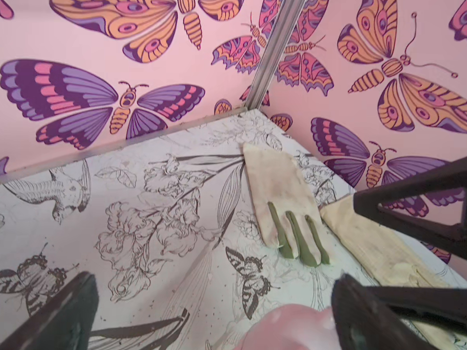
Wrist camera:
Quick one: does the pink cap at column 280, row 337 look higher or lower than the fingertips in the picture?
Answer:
lower
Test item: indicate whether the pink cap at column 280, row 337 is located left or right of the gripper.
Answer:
right
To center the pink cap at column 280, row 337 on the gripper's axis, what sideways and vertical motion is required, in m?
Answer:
right by 0.040, then down by 0.089
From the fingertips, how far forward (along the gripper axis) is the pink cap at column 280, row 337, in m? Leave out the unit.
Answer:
0.032
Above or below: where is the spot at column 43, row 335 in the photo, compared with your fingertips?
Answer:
below
